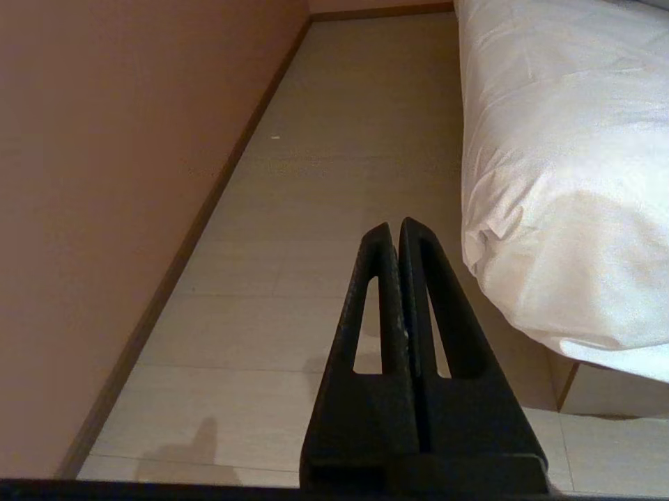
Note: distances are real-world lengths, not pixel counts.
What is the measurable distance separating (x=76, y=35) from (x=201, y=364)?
2.207 feet

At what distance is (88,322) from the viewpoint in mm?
869

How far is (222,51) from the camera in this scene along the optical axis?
54.35 inches

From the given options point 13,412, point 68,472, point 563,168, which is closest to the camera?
point 563,168

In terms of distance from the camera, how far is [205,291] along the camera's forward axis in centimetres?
110.0

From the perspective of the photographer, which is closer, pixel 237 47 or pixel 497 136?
pixel 497 136

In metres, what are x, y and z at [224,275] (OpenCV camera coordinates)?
(-0.268, 0.063, 1.126)

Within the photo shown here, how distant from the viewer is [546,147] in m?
0.437

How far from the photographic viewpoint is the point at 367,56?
6.004 feet

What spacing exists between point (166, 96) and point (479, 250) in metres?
0.908

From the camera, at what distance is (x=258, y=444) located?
82.0cm

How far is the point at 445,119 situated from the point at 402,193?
373mm

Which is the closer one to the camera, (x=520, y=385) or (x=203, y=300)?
(x=520, y=385)

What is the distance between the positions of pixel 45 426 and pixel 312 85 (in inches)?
54.47

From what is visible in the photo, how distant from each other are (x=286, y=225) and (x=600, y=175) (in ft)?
2.903

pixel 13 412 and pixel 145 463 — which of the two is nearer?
pixel 13 412

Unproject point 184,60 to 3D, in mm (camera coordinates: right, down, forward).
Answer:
(-383, -488, 1184)

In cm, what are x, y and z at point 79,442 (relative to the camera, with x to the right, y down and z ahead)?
(-46.8, 35.5, 84.7)

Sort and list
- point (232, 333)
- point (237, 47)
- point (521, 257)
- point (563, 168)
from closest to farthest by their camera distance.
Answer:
point (563, 168) < point (521, 257) < point (232, 333) < point (237, 47)

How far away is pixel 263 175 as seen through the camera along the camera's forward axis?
1385mm

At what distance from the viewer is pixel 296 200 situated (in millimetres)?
1281

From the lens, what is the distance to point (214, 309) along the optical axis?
105.7 cm

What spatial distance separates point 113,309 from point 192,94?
0.612 meters
